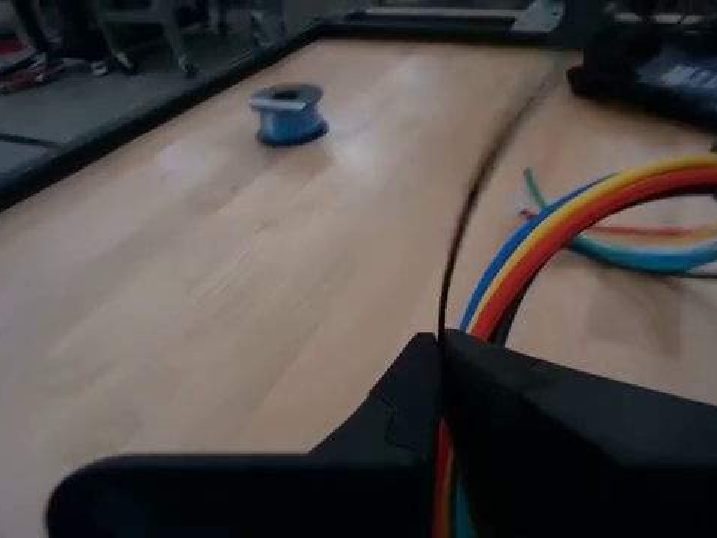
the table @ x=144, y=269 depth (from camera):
31 cm.
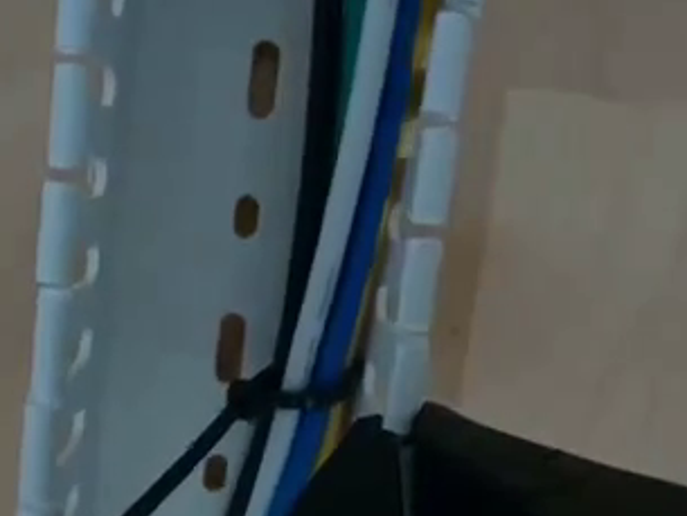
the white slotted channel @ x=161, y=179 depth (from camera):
13 cm.
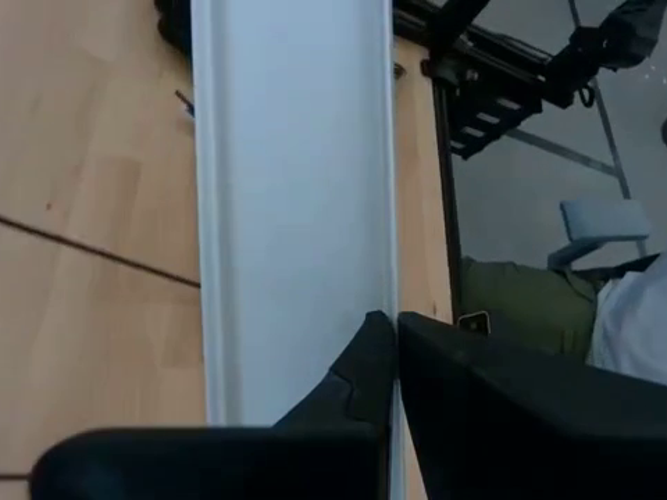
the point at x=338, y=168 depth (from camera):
10 cm.
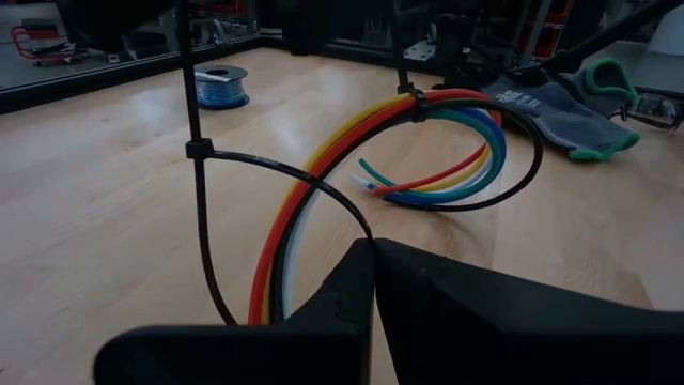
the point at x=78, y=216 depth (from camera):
22 cm.
